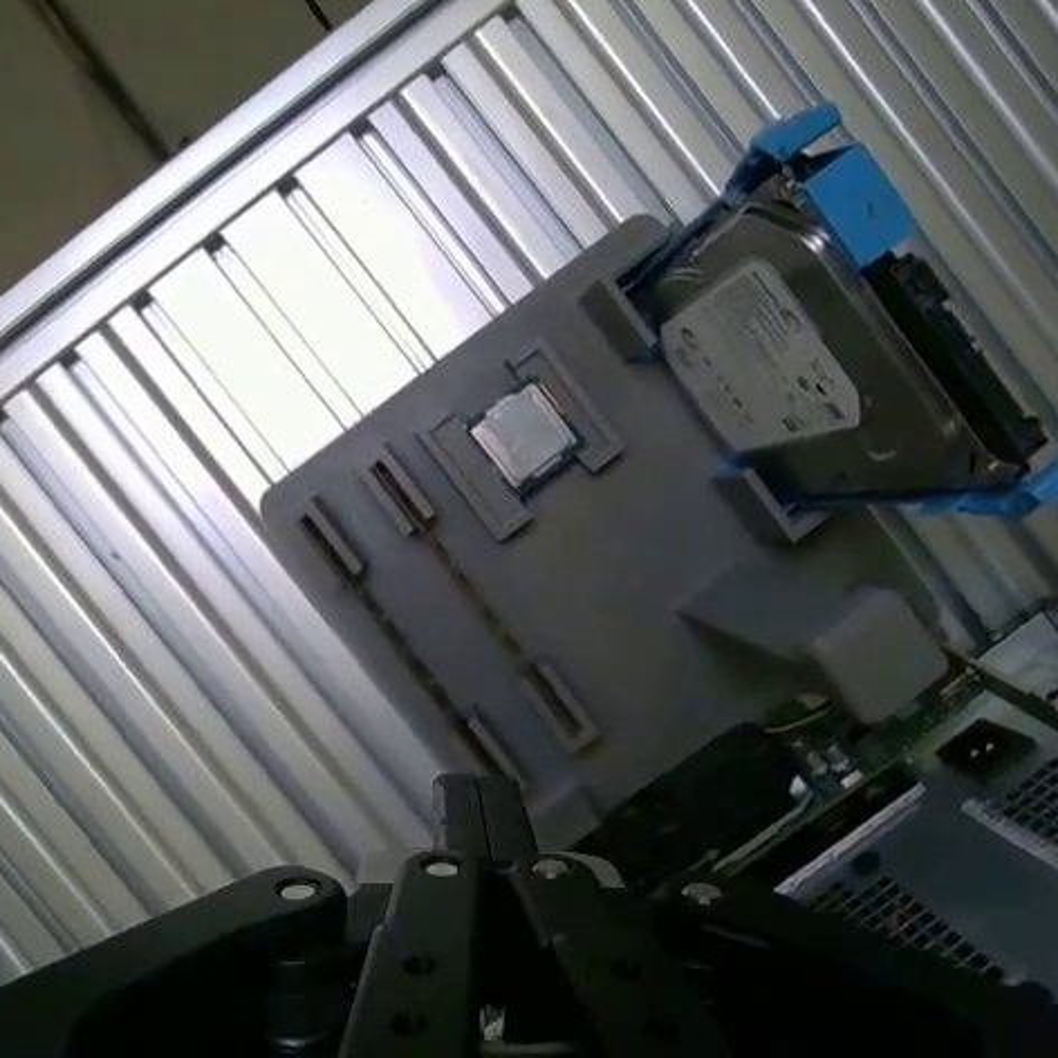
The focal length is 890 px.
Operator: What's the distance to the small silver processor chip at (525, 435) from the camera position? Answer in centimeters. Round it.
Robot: Roughly 36 centimeters from the viewpoint.
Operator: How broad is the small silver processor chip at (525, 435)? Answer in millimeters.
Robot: I'd put it at 34 millimeters.
